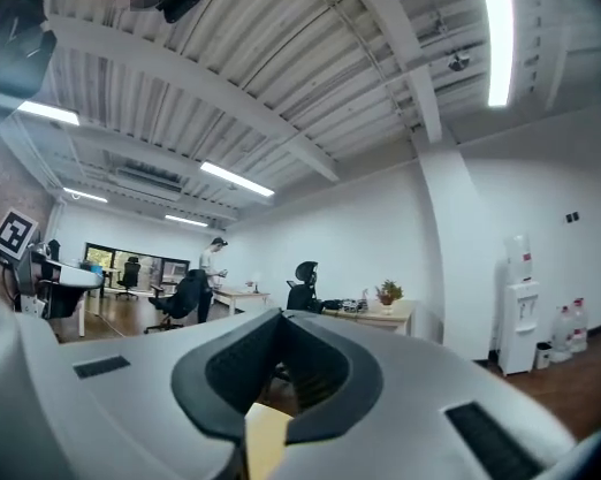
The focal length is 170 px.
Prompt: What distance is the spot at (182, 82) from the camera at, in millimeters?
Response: 950

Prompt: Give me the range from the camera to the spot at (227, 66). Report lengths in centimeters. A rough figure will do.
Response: 108

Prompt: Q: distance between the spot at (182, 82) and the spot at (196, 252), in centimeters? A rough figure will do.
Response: 483

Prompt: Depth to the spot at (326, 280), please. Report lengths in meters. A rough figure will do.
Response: 2.72

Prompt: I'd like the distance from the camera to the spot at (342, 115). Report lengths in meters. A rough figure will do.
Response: 1.78

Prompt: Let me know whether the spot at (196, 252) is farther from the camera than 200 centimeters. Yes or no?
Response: yes

